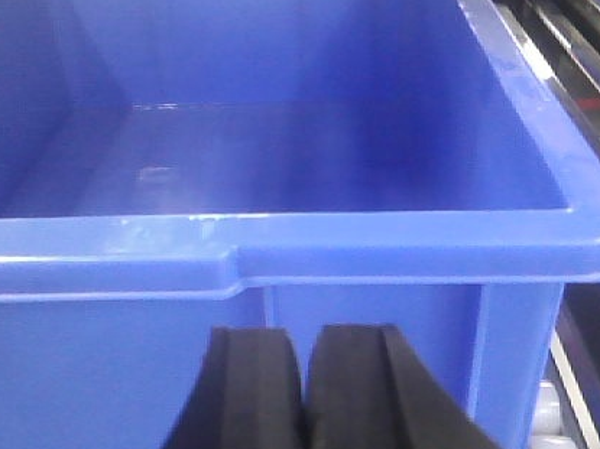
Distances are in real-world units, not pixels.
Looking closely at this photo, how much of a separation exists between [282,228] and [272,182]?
33.9cm

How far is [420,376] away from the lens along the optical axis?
3.80 inches

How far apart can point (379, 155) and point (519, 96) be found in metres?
0.294

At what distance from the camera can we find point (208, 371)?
0.099 metres

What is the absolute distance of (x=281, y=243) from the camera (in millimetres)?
204

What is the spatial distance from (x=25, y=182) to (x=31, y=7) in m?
0.148

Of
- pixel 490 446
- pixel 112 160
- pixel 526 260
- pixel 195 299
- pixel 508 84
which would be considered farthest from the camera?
pixel 112 160

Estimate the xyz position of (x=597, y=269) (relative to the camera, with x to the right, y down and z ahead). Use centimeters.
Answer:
(8.3, 1.2, 20.2)

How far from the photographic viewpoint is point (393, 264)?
20.5 cm

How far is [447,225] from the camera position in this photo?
207mm

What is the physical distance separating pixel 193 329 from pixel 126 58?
0.463 m

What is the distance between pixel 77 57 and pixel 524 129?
486 millimetres

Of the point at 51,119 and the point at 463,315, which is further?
the point at 51,119

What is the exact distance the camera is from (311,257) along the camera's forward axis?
204 millimetres

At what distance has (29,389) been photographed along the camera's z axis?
260 mm

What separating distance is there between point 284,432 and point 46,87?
583 mm

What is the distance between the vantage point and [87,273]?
0.206 m

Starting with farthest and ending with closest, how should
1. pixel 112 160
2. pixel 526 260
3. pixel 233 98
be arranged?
pixel 233 98 → pixel 112 160 → pixel 526 260

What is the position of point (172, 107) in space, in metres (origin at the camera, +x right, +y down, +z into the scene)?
(-0.118, -0.109, 0.659)

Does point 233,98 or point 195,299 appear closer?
point 195,299

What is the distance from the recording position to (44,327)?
0.240m

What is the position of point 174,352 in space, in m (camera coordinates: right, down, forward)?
(-0.042, 0.043, 0.245)

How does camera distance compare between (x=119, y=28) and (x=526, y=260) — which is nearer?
(x=526, y=260)
